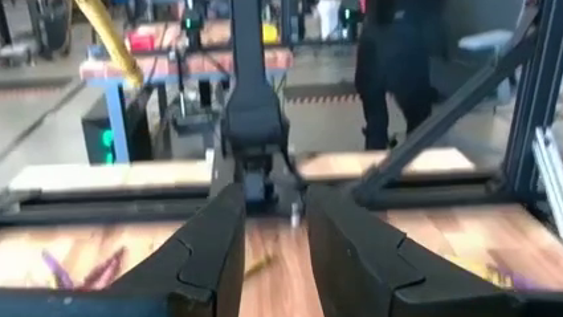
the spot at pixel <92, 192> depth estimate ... 61.4 centimetres
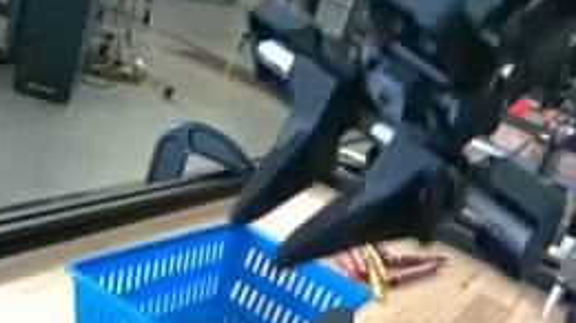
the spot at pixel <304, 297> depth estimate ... 48.2 centimetres
